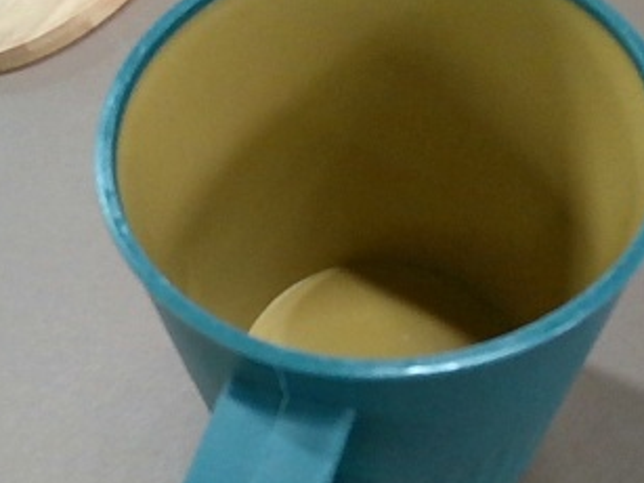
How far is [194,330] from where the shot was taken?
0.105m

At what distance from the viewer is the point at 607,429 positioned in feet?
0.608

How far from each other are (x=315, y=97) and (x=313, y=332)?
61 millimetres

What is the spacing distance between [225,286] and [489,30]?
7.8cm

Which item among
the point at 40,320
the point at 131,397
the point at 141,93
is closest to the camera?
the point at 141,93

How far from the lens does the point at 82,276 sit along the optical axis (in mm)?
295

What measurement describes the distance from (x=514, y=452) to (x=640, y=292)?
8.6cm

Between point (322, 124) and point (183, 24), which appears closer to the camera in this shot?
point (183, 24)

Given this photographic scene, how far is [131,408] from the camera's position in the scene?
9.54 inches

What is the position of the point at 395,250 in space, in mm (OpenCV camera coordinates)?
(18, 2, 200)

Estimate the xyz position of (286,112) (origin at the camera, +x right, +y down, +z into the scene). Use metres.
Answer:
(-0.007, -0.026, 0.165)

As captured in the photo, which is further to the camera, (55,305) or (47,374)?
(55,305)

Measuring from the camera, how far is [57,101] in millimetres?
396

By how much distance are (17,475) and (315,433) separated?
169 mm

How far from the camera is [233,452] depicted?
10.4 cm

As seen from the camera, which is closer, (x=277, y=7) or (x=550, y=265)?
(x=277, y=7)

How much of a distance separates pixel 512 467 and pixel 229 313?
72mm

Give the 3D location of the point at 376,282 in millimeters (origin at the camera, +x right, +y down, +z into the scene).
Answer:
(14, 10, 204)

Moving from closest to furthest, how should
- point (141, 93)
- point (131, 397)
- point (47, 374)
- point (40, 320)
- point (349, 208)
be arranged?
point (141, 93) < point (349, 208) < point (131, 397) < point (47, 374) < point (40, 320)

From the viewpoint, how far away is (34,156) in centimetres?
36.8

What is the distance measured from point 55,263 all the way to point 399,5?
202 millimetres

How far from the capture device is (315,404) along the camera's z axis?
10.6 cm

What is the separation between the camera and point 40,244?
1.046 ft
